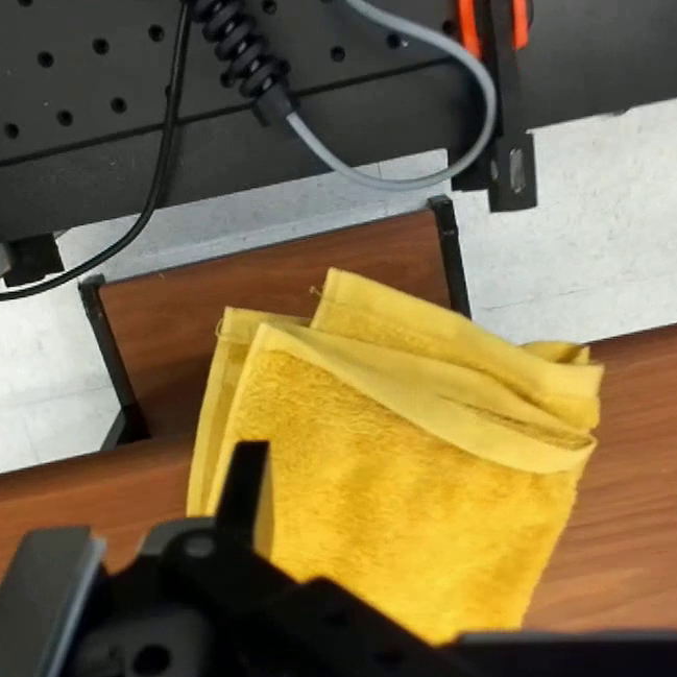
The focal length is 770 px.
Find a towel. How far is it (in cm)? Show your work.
Pixel: (403, 511)
Edges: (205, 397), (570, 514)
Size in the image = sqrt((570 - 205)**2 + (514 - 397)**2) = 383 px
Actual size ~ 17.9 cm
Depth = focal length * actual size / size in the image = 770 * 17.9 / 383 = 36.0 cm
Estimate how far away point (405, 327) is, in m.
0.34
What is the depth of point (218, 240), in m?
1.02
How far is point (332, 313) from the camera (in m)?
0.35
